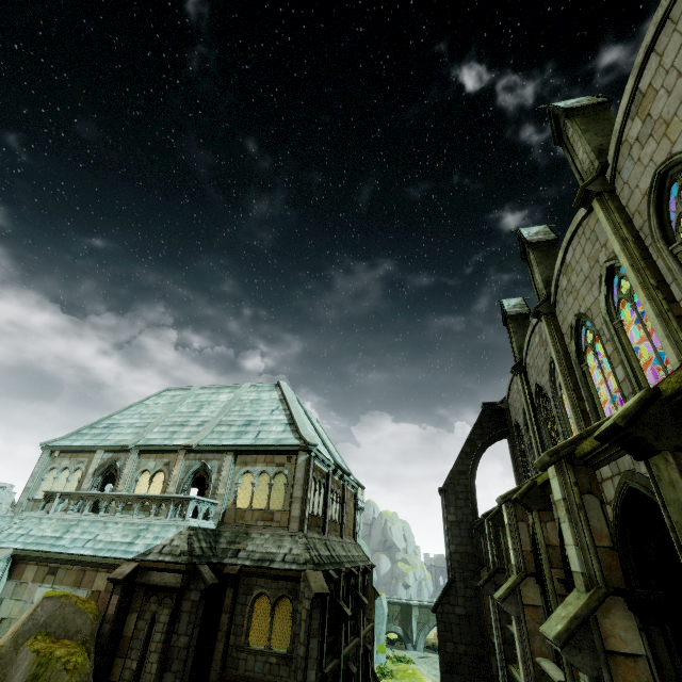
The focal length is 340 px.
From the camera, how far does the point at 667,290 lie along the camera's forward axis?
26.1 ft

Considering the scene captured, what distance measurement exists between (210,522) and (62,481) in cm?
1386

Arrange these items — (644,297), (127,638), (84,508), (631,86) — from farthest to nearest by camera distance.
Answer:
1. (84,508)
2. (127,638)
3. (631,86)
4. (644,297)

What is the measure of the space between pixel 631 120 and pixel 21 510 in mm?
33355

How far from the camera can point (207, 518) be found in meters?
17.7

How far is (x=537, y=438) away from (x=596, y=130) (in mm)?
13760

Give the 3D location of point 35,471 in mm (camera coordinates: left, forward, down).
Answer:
(19487, 21766, 8332)

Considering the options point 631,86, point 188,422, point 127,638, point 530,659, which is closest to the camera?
point 631,86

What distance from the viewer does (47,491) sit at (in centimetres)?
1808

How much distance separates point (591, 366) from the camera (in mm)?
12742

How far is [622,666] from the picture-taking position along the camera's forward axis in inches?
197

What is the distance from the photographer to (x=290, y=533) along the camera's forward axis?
16234mm

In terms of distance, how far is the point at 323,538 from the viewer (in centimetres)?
1897

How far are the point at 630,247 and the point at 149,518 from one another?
21.0 meters

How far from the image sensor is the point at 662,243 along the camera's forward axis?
8.13 m

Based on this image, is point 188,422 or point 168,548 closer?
point 168,548

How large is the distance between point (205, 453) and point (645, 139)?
73.0 ft

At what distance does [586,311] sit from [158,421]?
80.8ft

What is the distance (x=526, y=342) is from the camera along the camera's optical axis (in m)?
18.8

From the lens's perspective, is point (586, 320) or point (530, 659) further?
point (586, 320)

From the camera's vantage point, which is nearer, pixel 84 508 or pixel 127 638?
pixel 127 638

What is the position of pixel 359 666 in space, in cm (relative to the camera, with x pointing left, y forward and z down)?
(-107, 1959, 1871)

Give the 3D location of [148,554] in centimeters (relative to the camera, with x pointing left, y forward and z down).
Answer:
(798, 1415, 886)
